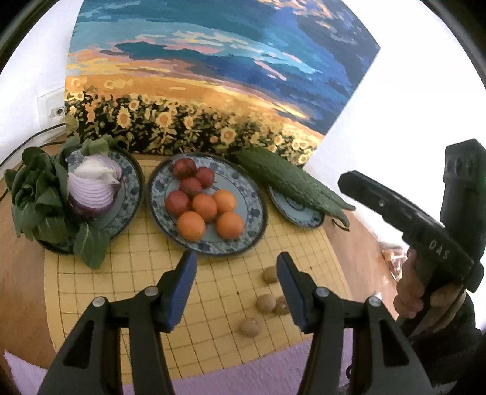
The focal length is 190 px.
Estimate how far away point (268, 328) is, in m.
0.197
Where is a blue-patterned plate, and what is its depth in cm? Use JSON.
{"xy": [114, 221], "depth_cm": 18.5}
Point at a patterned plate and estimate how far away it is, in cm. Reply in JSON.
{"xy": [250, 203], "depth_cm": 29.3}
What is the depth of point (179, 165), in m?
0.244
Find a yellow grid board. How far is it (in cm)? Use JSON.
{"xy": [206, 342], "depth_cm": 16.2}
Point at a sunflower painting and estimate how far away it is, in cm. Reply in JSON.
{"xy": [169, 77], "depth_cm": 19.3}
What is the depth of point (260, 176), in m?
0.302
